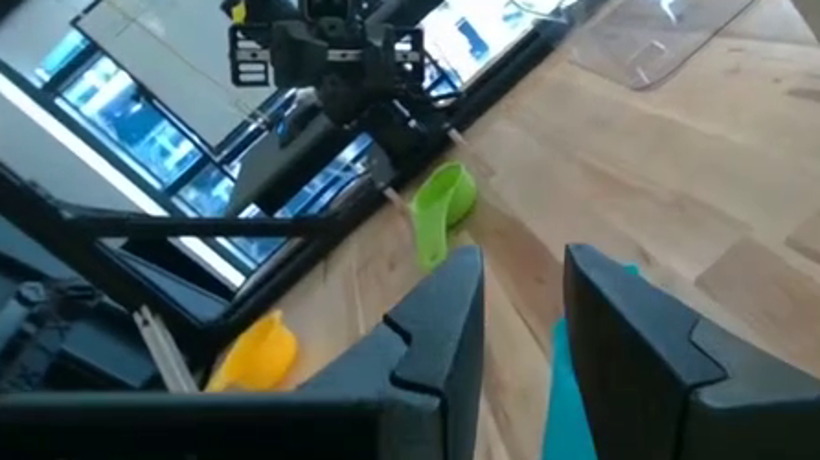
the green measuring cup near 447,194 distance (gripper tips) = 0.440 meters.
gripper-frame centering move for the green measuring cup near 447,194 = Left by 0.035 meters, down by 0.161 meters.
